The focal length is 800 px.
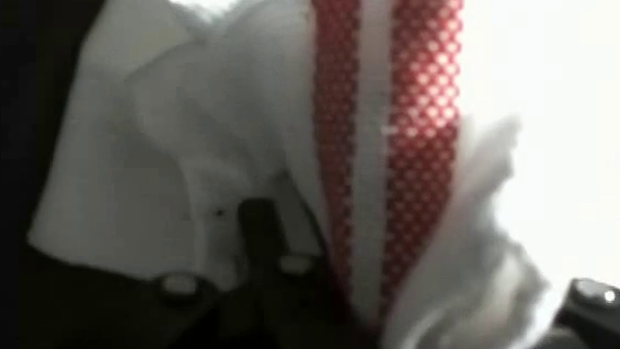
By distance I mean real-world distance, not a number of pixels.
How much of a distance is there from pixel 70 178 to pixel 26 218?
0.02 meters

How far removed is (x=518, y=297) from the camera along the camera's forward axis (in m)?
0.11

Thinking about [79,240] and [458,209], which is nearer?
[458,209]

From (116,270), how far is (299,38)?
7.9cm

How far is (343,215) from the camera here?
0.12m

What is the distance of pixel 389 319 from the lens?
0.11 m

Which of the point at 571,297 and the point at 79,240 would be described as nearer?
the point at 571,297

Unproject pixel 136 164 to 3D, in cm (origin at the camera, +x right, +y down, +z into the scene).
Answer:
(-3.8, -0.2, 17.1)

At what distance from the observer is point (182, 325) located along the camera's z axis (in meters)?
0.11

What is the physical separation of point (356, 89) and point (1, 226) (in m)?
0.10

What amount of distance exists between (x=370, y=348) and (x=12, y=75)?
119 millimetres

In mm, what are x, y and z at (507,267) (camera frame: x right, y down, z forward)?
(24, 11, 105)

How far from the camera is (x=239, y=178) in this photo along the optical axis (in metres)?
0.15

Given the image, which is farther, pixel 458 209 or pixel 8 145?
pixel 8 145

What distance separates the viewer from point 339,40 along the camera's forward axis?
11.3 cm

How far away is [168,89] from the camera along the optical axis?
0.500 feet

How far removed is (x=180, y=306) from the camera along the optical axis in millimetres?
115

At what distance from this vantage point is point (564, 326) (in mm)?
126

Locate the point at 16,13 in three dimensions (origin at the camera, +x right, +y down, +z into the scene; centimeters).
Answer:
(-6.9, -3.8, 18.2)
